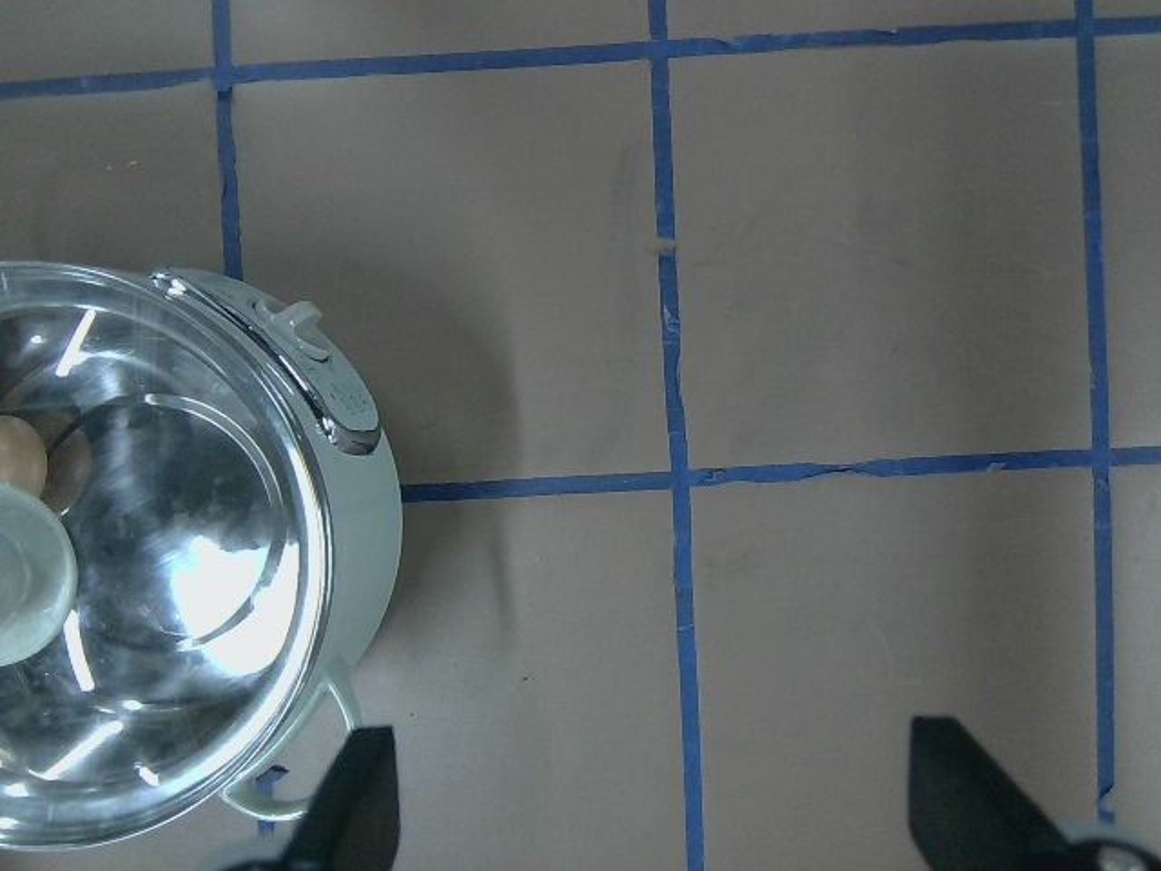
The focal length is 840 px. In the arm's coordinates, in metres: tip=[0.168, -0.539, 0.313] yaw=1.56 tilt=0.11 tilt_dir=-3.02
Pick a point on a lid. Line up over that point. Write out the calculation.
Lid: pixel (164, 581)
Going straight down, the gripper lands at: (617, 548)
Offset right in the image ≈ -0.235 m
Offset up in the image ≈ -0.009 m
Image right, in the arm's axes = (cos(yaw), sin(yaw)) = (cos(1.56), sin(1.56)) = (0.011, 1.000)
Image up, in the arm's axes = (-sin(yaw), cos(yaw)) = (-1.000, 0.011)
Move = offset right × image right + offset up × image up = -0.235 × (0.011, 1.000) + (-0.009) × (-1.000, 0.011) = (0.006, -0.235) m
Goal = tip + move = (0.168, -0.539) + (0.006, -0.235) = (0.174, -0.774) m
Distance to move = √(0.006² + (-0.235)²) = 0.235 m
Lined up to begin with (within 0.02 m)? 0.235 ≥ 0.02, so no
